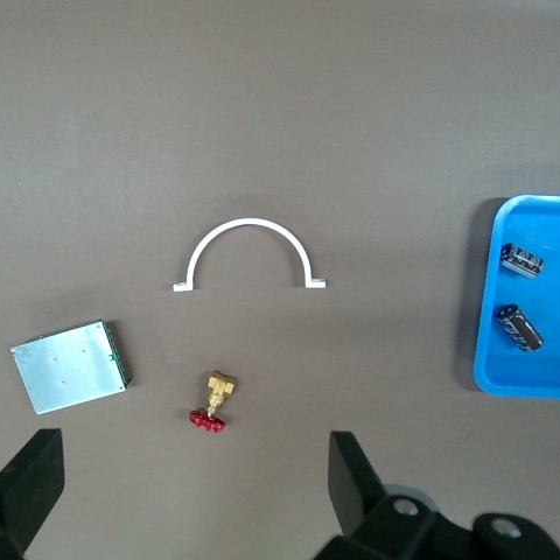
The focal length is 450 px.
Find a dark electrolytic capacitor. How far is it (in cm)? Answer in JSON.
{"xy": [512, 317], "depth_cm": 58.3}
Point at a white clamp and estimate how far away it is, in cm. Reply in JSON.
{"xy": [309, 282], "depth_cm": 58.7}
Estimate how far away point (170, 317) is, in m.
0.624
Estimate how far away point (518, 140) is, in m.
0.573
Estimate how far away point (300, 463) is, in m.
0.653
